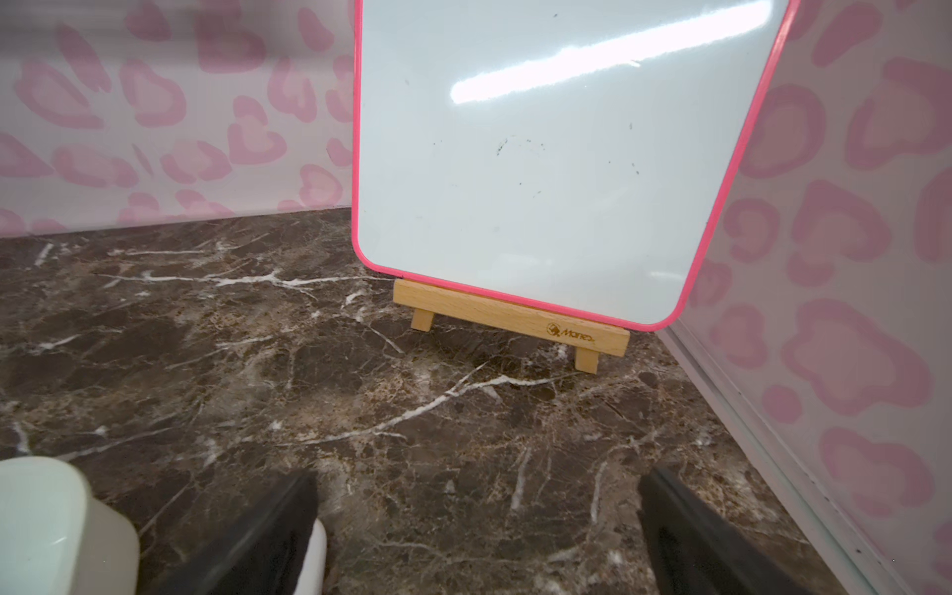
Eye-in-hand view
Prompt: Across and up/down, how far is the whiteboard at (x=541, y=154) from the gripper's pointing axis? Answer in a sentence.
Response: In the gripper's own frame, pointing the fingers straight at the whiteboard at (x=541, y=154) calls for a shift of 4.8cm right and 6.7cm up.

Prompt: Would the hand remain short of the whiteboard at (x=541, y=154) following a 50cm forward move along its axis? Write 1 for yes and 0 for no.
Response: 0

